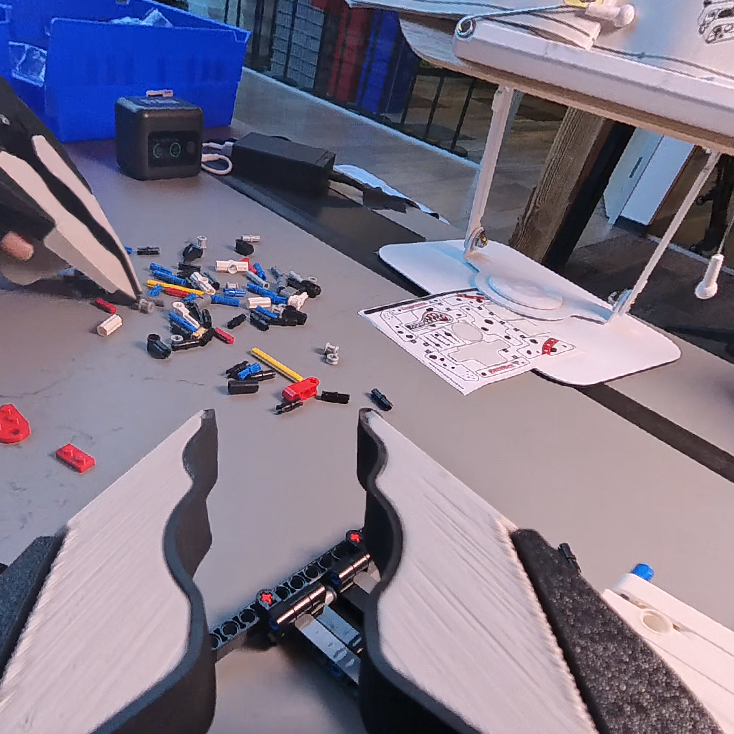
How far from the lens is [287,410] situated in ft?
0.979

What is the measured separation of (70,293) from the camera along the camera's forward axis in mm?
347

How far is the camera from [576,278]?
2850mm

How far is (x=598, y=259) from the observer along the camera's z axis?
10.385ft

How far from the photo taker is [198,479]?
0.109 meters

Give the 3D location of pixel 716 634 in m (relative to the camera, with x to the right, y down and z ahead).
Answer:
(0.080, 0.064, 0.131)

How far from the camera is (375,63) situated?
4.944m

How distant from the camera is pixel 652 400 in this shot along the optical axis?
41.5 cm

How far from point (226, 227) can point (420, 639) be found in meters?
0.474

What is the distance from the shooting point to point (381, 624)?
73mm

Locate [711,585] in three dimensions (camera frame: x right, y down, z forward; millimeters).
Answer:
(159, 107, 270)

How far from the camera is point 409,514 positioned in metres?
0.097

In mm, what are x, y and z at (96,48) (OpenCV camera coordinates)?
(-267, -296, 568)
